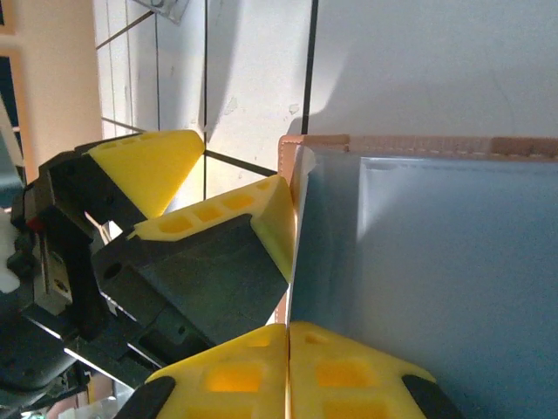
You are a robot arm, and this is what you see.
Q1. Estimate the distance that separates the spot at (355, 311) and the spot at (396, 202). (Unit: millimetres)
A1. 34

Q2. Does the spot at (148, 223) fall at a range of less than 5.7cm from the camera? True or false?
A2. false

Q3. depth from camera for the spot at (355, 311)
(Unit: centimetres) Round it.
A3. 10

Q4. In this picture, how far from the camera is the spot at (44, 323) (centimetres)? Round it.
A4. 11

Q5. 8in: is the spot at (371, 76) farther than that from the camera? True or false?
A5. false

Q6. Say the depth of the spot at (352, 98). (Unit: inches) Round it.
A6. 5

